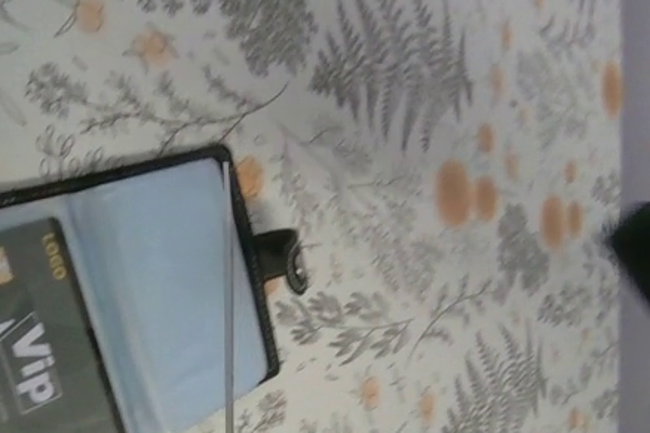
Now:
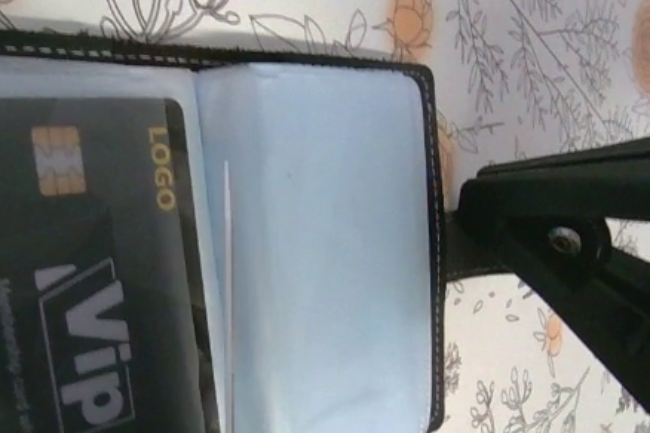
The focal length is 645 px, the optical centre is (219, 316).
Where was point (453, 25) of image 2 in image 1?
[278, 183]
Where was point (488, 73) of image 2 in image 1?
[307, 212]
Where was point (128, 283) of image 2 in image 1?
[45, 323]
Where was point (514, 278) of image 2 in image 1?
[334, 351]
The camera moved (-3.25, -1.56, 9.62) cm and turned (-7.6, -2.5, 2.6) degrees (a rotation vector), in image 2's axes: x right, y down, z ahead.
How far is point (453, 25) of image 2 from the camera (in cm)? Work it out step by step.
Same point in image 1: (278, 183)
Lens distortion: small
With the camera's turn undone = (278, 183) rotated by (7.6, 2.5, -2.6) degrees = (301, 87)
Shift in x = 301 - 453 = -152 px
Pixels from centre = 301 - 219 = 82 px
Depth = (focal length · move right - pixels from centre · move ahead) / shift = (645 · (-3.25) - 82 · 9.62) / (-152) = (-2096.25 - 788.84) / (-152) = -2885.09 / (-152) = 19.0 cm
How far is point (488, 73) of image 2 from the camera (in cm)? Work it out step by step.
Same point in image 1: (307, 212)
Lens distortion: small
With the camera's turn undone = (307, 212) rotated by (7.6, 2.5, -2.6) degrees = (332, 116)
Shift in x = 332 - 488 = -156 px
Pixels from centre = 332 - 219 = 113 px
Depth = (focal length · move right - pixels from centre · move ahead) / shift = (645 · (-3.25) - 113 · 9.62) / (-156) = (-2096.25 - 1087.06) / (-156) = -3183.31 / (-156) = 20.4 cm
